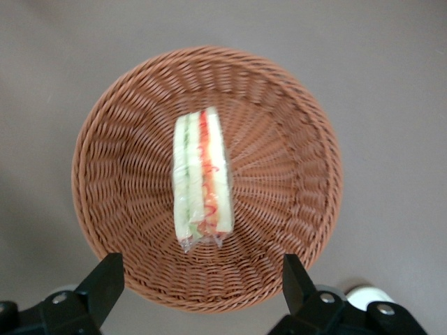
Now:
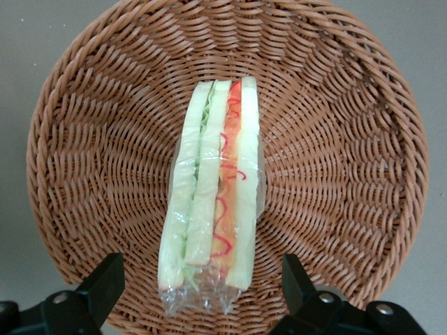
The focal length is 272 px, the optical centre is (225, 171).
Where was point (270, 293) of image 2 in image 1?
[260, 256]
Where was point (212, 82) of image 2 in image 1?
[187, 115]
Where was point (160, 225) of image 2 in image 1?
[170, 221]
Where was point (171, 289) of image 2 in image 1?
[185, 239]
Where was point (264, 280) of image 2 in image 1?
[254, 247]
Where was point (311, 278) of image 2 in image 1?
[286, 237]
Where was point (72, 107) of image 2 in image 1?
[97, 150]
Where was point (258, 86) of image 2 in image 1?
[219, 111]
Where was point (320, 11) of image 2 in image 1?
[244, 60]
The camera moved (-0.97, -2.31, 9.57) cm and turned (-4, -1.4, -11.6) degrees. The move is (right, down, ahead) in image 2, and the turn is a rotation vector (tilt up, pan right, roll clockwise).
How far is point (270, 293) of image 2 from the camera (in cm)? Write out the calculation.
Match in image 1: (260, 256)
Lens distortion: small
Without the rotation = (260, 256) rotated by (4, 1.4, 11.6) degrees = (250, 242)
Shift in y = 242 - 293 = -51 px
Pixels from centre = 242 - 171 = 71 px
Depth = (focal length * move down - pixels from centre * move ahead) / shift = (272 * (-2.31) - 71 * 9.57) / (-51) = (-628.32 - 679.47) / (-51) = -1307.79 / (-51) = 25.6 cm
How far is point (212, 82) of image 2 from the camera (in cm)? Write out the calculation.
Match in image 1: (187, 115)
Lens distortion: small
Without the rotation = (187, 115) rotated by (4, 1.4, 11.6) degrees = (207, 89)
Shift in y = 89 - 82 = 7 px, too small to triangulate
Depth ≈ 19.4 cm
